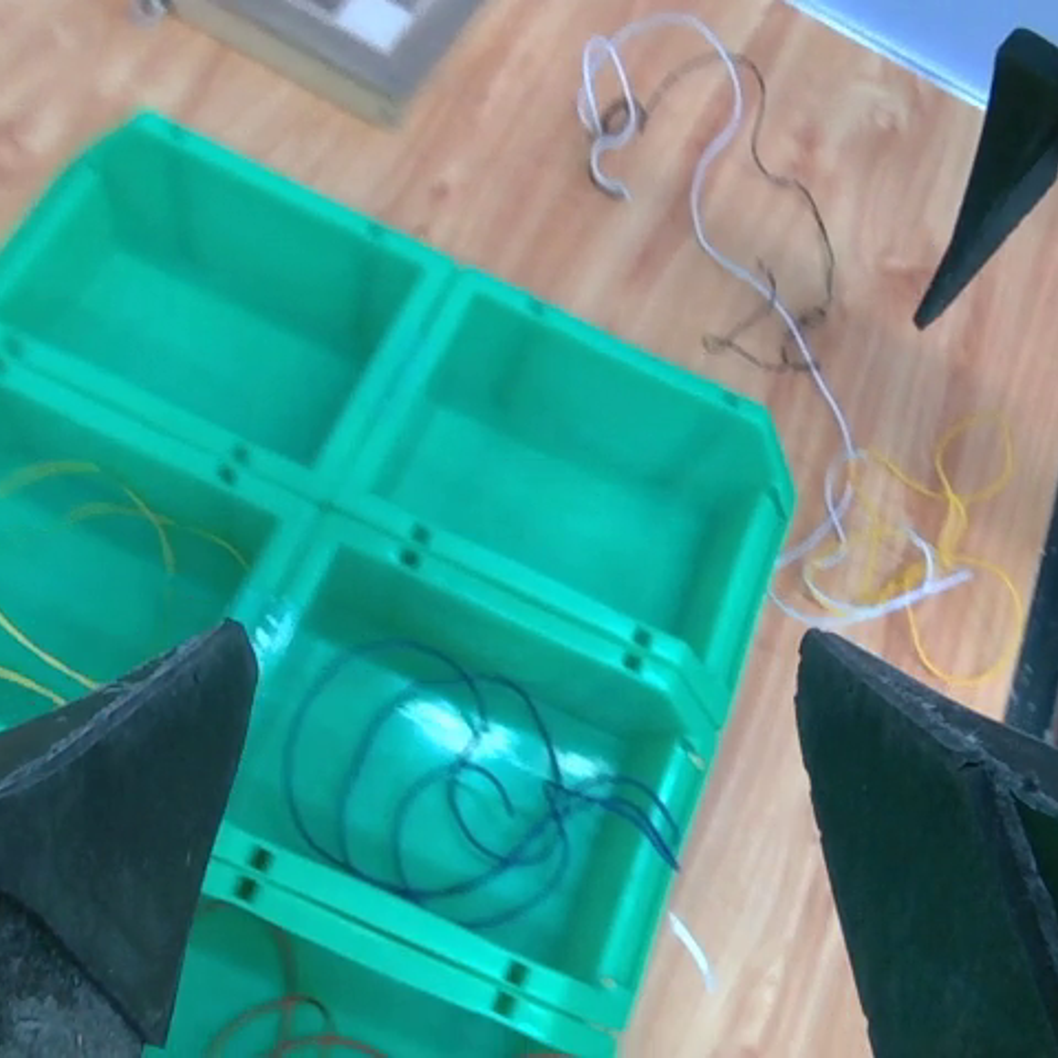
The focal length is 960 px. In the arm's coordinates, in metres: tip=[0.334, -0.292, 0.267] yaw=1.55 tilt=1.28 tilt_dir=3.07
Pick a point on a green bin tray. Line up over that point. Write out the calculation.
Green bin tray: pixel (190, 285)
Spot straight below the gripper: (405, 817)
Error right in the image ~ -0.114 m
Error up in the image ~ 0.234 m
Image right, in the arm's axes = (cos(yaw), sin(yaw)) = (cos(1.55), sin(1.55)) = (0.021, 1.000)
Image up, in the arm's axes = (-sin(yaw), cos(yaw)) = (-1.000, 0.021)
Move = error right * image right + error up * image up = -0.114 * (0.021, 1.000) + 0.234 * (-1.000, 0.021) = (-0.236, -0.109) m
Target = tip + move = (0.334, -0.292) + (-0.236, -0.109) = (0.098, -0.401) m
Length of the move = sqrt((-0.236)**2 + (-0.109)**2) = 0.260 m
Lined up already (within 0.02 m)? 0.260 >= 0.02, so no
